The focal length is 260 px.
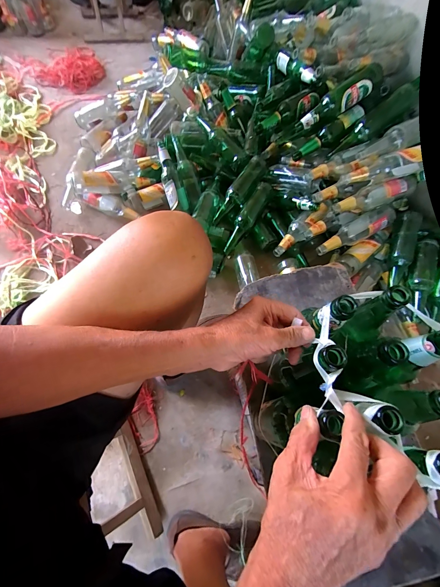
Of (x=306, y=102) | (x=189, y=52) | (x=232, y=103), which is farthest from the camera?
(x=189, y=52)

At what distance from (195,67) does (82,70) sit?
0.630 meters

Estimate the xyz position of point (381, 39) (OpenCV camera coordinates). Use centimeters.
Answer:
(51.9, -81.7, 84.5)

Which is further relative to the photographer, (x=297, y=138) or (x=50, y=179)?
(x=50, y=179)

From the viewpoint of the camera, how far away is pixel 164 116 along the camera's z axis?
112.7 centimetres

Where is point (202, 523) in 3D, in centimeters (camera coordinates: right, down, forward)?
(-3.8, 50.1, 57.2)

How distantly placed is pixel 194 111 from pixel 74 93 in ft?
2.839

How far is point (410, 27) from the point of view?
0.871m

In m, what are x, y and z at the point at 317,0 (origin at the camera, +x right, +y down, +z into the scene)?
(0.381, -1.141, 1.022)

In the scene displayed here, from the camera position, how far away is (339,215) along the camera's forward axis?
90.3cm

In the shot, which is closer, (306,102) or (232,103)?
(306,102)

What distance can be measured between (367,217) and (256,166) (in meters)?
0.400

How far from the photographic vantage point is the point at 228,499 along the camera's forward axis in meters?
0.634

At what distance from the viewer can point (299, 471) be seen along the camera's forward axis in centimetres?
23.0

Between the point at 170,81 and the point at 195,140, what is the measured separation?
0.638 ft

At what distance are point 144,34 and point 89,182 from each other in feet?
4.783

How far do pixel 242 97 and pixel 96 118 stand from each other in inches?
25.52

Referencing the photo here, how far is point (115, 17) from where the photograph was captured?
71.44 inches

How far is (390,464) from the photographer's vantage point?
0.217 m

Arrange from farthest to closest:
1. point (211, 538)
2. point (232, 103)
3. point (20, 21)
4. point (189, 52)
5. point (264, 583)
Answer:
point (20, 21)
point (189, 52)
point (232, 103)
point (211, 538)
point (264, 583)

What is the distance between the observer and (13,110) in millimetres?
1230

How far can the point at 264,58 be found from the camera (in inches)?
41.33

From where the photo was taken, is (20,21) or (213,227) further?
(20,21)
